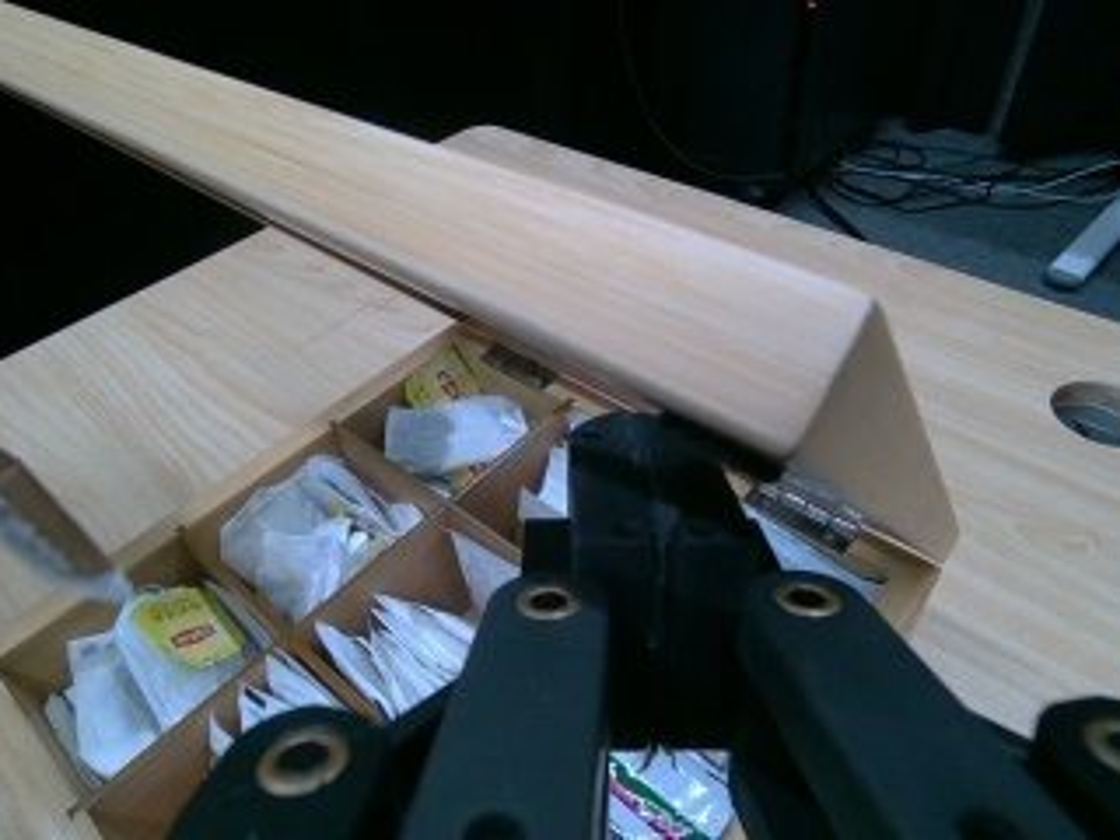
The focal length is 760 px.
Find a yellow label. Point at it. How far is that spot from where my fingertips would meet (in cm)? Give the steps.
Where the fingertips would meet: at (626, 464), depth: about 11.2 cm
Yellow label: at (183, 621), depth: about 26.0 cm
Forward = object depth - fingertip depth = 26.0 - 11.2 = 14.8 cm
Right of the fingertips: about -14.0 cm
Down from the fingertips: about 6.3 cm
Distance = sqrt(forward^2 + right^2 + down^2) = sqrt(14.8^2 + (-14.0)^2 + 6.3^2) = 21.3 cm
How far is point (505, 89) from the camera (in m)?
1.51
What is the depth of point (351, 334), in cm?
47.9
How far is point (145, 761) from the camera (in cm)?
21.6
